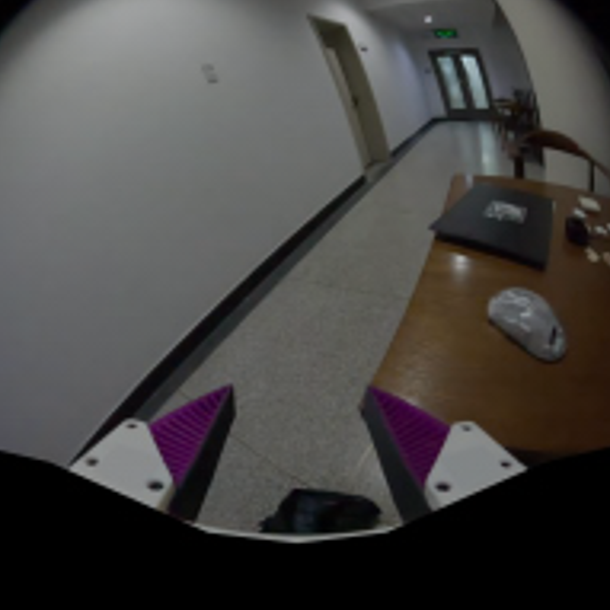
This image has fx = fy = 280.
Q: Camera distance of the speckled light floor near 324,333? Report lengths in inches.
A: 58.1 in
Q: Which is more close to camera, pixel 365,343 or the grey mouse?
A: the grey mouse
